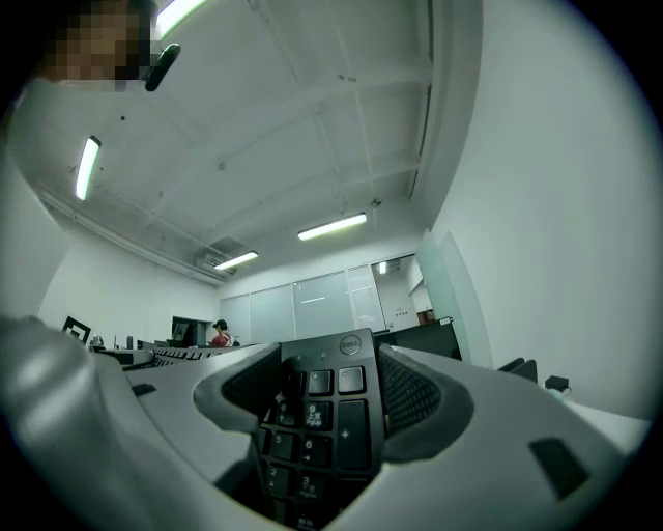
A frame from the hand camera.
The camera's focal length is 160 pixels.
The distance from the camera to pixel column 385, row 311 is 2.77 metres.
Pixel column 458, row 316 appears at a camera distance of 1.63 metres.
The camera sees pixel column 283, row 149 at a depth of 1.84 metres.
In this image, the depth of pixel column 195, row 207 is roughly 2.25 metres.
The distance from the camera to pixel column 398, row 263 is 2.97 metres.
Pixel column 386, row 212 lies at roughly 3.14 metres from the camera.
